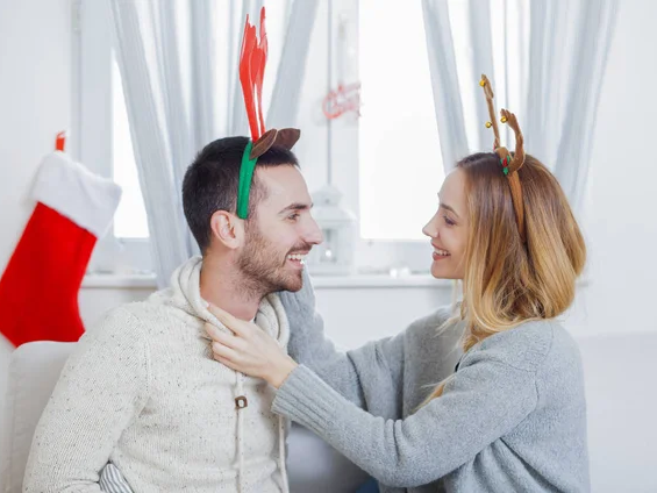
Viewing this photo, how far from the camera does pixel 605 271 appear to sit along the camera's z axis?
7.31ft

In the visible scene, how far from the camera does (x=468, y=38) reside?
1946 millimetres

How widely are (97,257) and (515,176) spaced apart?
1.23m

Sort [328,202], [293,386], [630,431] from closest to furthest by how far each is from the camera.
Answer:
[293,386], [630,431], [328,202]

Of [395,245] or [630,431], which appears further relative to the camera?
[395,245]

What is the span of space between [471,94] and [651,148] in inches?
28.8

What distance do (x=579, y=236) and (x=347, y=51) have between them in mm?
1021

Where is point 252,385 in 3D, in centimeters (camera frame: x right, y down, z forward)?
(-15, 28, 137)

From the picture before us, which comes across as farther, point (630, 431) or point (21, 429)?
point (630, 431)

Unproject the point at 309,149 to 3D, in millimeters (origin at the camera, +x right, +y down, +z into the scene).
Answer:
(-57, -296, 2091)

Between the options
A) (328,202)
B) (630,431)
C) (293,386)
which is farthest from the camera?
(328,202)

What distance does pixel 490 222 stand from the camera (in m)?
1.39

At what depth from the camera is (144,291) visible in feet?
6.03

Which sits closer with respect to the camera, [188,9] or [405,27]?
[188,9]

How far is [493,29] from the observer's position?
1.99 metres

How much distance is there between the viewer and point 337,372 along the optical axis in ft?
5.20

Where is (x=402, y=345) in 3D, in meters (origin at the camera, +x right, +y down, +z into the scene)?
(0.18, 0.24, 1.63)

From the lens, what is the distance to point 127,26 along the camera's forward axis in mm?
1726

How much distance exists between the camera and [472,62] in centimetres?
194

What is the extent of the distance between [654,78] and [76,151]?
6.01 ft

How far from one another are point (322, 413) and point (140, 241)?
996 mm

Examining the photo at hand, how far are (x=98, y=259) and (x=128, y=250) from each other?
0.29ft

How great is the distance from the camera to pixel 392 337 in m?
1.66
